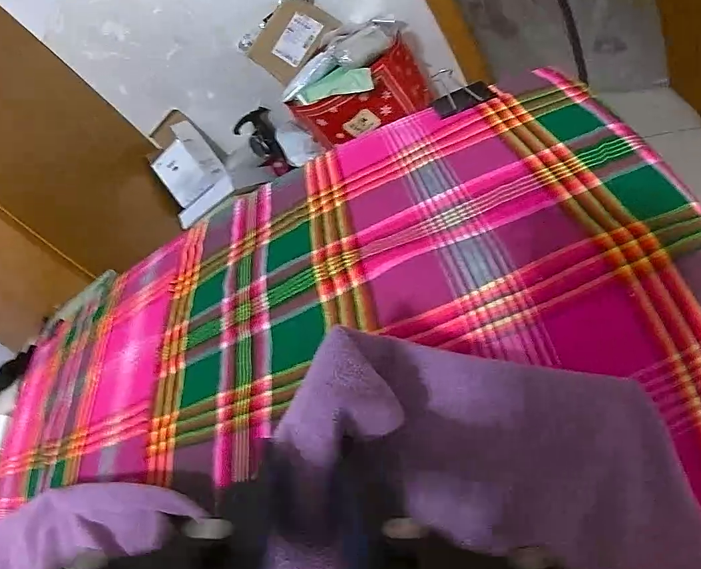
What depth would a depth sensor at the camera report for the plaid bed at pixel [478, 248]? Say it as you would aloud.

twenty centimetres

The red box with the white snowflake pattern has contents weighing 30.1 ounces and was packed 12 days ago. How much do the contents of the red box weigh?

30.1 ounces

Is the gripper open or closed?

The dark shapes at the bottom edge are too blurred to tell for sure.

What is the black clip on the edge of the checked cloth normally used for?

It is normally used to hold papers or fabric firmly together.

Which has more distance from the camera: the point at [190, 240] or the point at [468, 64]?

the point at [468, 64]

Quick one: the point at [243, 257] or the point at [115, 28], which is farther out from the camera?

the point at [115, 28]

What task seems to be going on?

A purple cloth seems to be being handled, perhaps to fold or spread it out.

